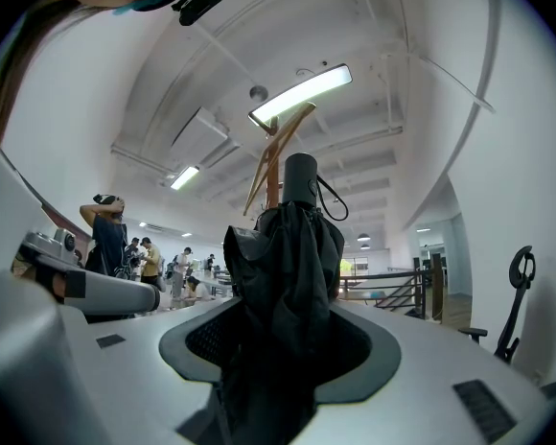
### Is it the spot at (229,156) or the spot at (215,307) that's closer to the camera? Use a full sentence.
In the depth comparison of the spot at (229,156) and the spot at (215,307), the closer one is the spot at (215,307).

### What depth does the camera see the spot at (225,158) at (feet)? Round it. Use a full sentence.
The depth of the spot at (225,158) is 9 ft.

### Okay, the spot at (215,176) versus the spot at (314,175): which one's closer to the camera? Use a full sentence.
Looking at the spot at (215,176) and the spot at (314,175), the camera sits closer to the spot at (314,175).

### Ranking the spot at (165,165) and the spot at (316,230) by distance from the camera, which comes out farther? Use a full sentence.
Seen from the camera, of the spot at (165,165) and the spot at (316,230) the further one is the spot at (165,165).

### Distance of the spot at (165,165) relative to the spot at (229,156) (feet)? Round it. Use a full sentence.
A string stretched from the spot at (229,156) to the spot at (165,165) would measure 5 ft.

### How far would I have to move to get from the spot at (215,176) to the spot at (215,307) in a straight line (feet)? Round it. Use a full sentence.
The 3D distance between the spot at (215,176) and the spot at (215,307) comes to 12 ft.

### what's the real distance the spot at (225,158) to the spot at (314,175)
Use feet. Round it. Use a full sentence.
The spot at (225,158) and the spot at (314,175) sit about 10 ft from each other.

